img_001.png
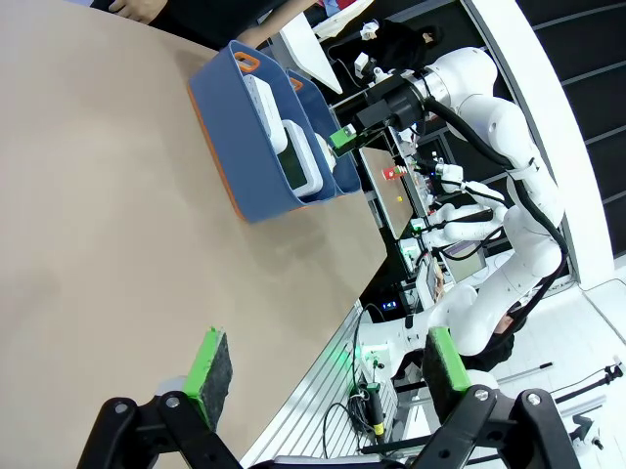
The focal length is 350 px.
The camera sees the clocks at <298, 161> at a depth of 59.8 cm.
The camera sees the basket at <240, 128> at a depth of 47.0 cm.
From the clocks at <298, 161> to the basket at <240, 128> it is 15.1 cm.
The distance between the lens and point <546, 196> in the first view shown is 49.7 cm.
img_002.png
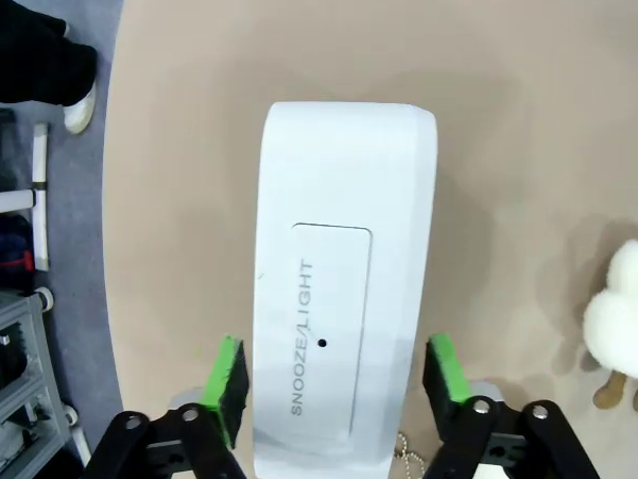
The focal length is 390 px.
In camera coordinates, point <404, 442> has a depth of 19.0 cm.
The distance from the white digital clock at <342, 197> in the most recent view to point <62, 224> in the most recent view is 136.7 cm.
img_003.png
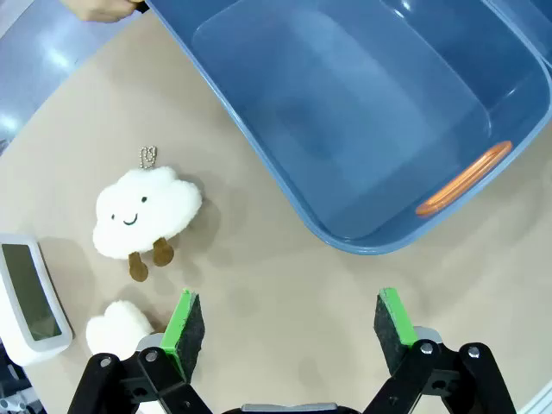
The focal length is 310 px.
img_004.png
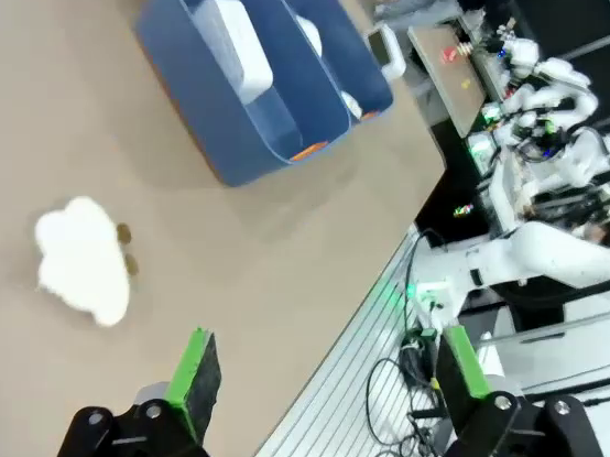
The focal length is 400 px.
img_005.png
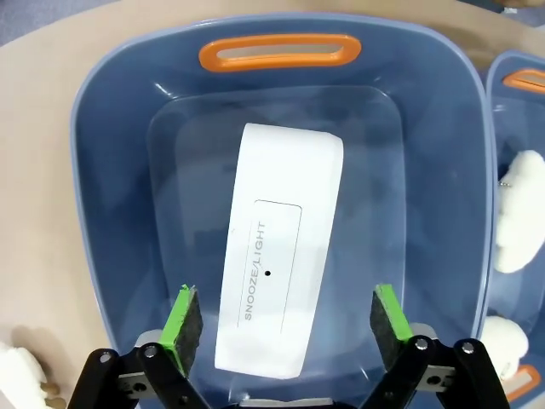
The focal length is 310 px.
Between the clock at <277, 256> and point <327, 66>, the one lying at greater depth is point <327, 66>.
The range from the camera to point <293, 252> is 14.2 cm.
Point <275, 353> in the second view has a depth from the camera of 10.6 cm.
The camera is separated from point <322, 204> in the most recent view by 14.0 cm.
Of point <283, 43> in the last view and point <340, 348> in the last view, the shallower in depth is point <283, 43> in the last view.
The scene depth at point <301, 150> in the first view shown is 58.9 cm.
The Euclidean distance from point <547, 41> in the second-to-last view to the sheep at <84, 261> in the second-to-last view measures 403.2 cm.
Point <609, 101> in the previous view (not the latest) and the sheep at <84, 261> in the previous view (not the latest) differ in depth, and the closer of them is the sheep at <84, 261> in the previous view (not the latest).
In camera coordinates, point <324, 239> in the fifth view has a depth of 14.3 cm.
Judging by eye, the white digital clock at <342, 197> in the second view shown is 9.8 cm from the camera.
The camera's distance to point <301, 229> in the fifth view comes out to 14.1 cm.
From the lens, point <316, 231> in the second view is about 10.0 cm away.
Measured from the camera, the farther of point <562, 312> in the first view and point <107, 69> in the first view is point <562, 312> in the first view.
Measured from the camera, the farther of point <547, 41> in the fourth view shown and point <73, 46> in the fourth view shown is point <547, 41> in the fourth view shown.
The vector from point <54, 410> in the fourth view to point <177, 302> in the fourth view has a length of 16.3 cm.
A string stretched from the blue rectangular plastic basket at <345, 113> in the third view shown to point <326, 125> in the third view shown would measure 2.0 cm.
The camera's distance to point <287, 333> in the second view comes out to 10.5 cm.
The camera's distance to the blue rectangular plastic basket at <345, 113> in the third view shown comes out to 24.8 cm.
